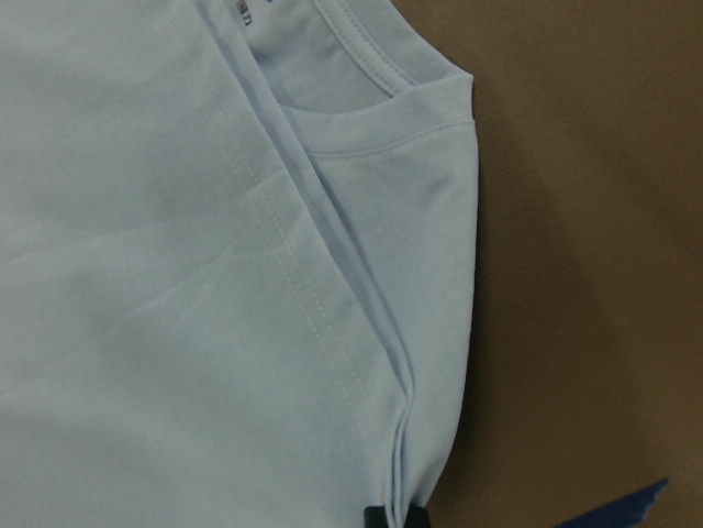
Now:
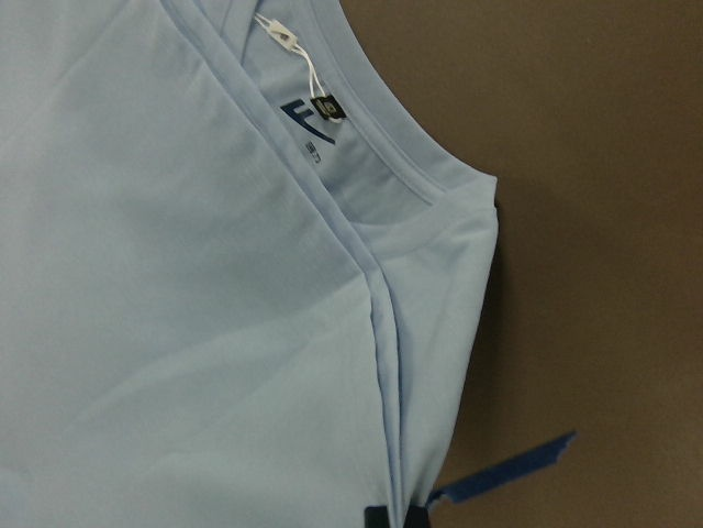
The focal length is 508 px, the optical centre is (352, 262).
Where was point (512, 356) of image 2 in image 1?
[573, 376]
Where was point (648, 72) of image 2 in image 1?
out of view
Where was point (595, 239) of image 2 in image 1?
[688, 216]
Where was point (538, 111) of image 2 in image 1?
[609, 45]
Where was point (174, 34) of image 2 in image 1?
out of view
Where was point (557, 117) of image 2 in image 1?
[634, 52]
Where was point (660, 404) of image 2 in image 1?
out of view
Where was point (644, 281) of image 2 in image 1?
out of view
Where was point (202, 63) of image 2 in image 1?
out of view
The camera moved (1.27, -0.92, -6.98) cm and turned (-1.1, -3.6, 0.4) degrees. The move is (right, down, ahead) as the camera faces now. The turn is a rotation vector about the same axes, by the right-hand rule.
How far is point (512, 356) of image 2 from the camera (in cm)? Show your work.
Same point in image 1: (573, 376)
Lens distortion: small
Without the rotation = (573, 376) rotated by (1.1, 3.6, -0.4) degrees = (612, 367)
Parallax in x = 612 - 512 = 100 px
Pixels from centre = 612 - 352 = 260 px
Depth = (focal length * move right - pixels from centre * move ahead) / parallax = (508 * 1.27 - 260 * (-6.98)) / 100 = (645.16 - (-1814.8)) / 100 = 2459.96 / 100 = 24.6 cm
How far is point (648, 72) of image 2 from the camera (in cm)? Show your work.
Same point in image 1: out of view, so can't triangulate
Estimated depth ~ 22.8 cm
